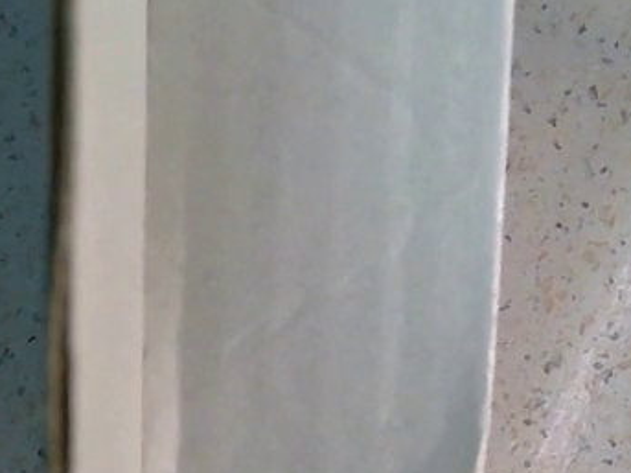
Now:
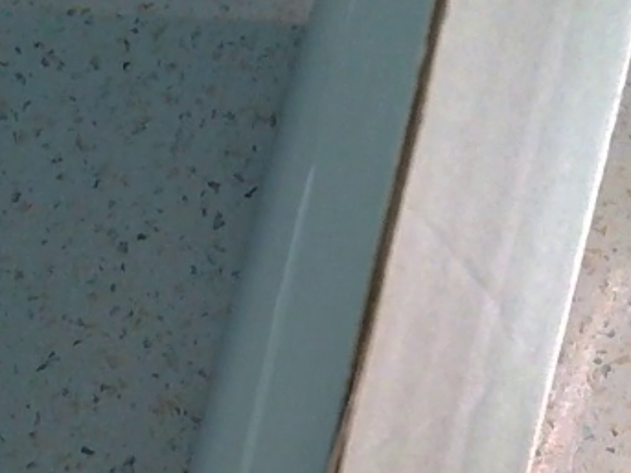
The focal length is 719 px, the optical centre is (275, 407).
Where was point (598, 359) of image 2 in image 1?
[599, 364]
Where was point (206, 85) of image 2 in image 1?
hidden
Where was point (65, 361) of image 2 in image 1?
[20, 358]
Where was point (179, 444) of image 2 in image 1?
hidden
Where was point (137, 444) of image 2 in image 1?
hidden
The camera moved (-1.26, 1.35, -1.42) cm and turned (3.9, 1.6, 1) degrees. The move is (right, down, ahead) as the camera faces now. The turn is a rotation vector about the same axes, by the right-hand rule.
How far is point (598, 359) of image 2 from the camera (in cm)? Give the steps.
Match in image 1: (599, 364)
Lens distortion: small
With the camera's turn undone = (599, 364) rotated by (-3.9, -1.6, -1) degrees = (574, 408)
Shift in y = 408 - 359 = 49 px
Pixels from centre = 408 - 407 = 1 px
Depth = (focal length * move down - pixels from centre * move ahead) / shift = (719 * 1.35 - 1 * (-1.42)) / 49 = (970.65 - (-1.42)) / 49 = 972.07 / 49 = 19.8 cm
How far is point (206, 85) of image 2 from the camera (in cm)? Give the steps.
Match in image 1: hidden, so can't triangulate
Depth by eye: about 19.5 cm
